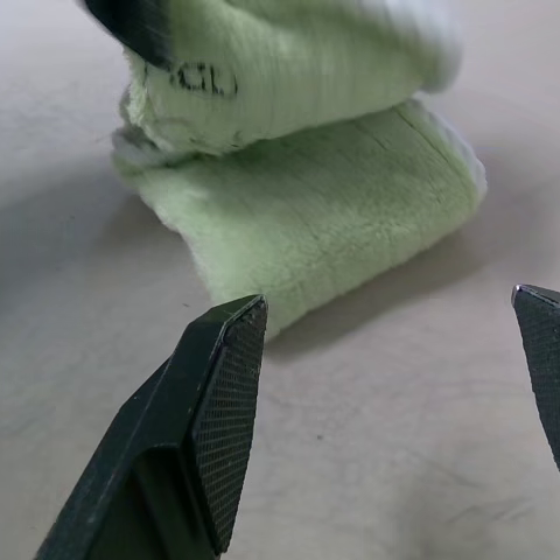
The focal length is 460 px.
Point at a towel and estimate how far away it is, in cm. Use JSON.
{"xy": [293, 218], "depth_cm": 16.5}
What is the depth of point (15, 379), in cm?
16.2
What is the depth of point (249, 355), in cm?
8.8
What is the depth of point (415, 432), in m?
0.143
